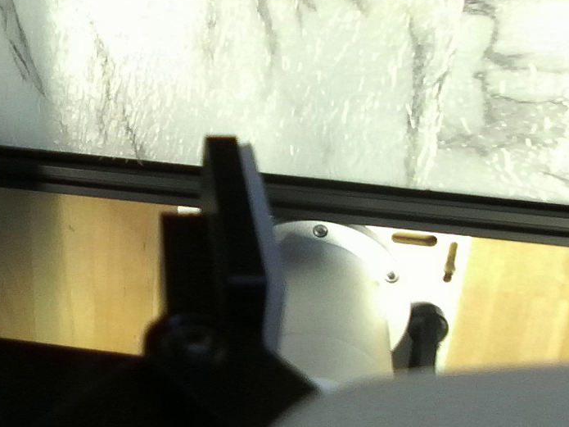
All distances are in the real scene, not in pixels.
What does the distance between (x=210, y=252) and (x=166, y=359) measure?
2.2 cm

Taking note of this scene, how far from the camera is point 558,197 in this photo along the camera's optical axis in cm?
57.2

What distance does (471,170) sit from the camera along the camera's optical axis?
56.7 centimetres

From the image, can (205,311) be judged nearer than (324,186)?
Yes

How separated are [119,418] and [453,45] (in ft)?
1.521

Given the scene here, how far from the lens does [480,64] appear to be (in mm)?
536

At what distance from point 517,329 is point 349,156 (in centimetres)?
16.7

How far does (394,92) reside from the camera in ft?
1.789

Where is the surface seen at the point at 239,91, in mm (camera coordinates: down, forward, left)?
(-75, 548, 28)

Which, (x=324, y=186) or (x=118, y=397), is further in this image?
(x=324, y=186)

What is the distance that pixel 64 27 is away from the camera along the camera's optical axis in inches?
20.96

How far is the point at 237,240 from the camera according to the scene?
0.376ft

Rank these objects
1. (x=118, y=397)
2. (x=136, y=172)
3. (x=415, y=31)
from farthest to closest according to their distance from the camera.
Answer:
(x=136, y=172) → (x=415, y=31) → (x=118, y=397)

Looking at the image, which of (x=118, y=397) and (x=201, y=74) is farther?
(x=201, y=74)

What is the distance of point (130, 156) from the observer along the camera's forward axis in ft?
1.873

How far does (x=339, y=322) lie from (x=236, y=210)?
1.243 ft

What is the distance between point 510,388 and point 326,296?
0.432 m

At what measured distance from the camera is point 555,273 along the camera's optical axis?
60.0 centimetres

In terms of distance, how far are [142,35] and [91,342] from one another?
24.5cm

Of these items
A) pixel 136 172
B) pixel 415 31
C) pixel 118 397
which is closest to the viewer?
pixel 118 397

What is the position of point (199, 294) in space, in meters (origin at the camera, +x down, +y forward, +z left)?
(0.011, 0.116, 0.011)

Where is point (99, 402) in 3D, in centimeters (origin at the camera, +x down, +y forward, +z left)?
(2.2, 10.0, 2.1)

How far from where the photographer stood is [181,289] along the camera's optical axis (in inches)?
4.62
